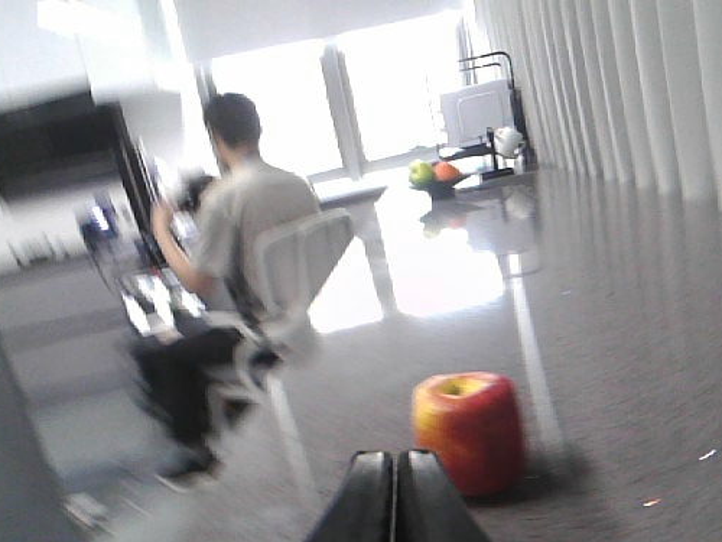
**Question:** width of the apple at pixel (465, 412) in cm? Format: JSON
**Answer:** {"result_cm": 6.2}

